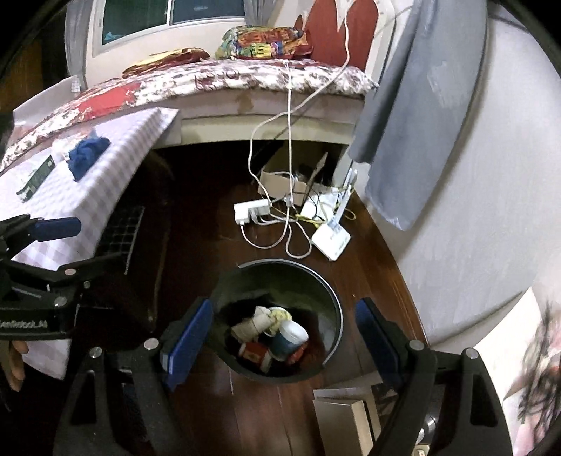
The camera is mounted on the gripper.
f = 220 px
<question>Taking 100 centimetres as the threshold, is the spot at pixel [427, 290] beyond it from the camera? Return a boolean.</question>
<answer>False</answer>
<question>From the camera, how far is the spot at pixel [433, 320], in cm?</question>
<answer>Depth: 48.5 centimetres.</answer>
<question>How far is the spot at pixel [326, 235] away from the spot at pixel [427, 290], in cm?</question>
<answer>Roughly 39.0 centimetres.</answer>
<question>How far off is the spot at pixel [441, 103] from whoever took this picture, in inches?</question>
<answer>Roughly 9.4 inches from the viewpoint.</answer>
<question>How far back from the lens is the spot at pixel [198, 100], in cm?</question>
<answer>About 52.3 centimetres from the camera.</answer>
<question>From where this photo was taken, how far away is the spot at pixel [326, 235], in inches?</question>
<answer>Maybe 29.3 inches.</answer>
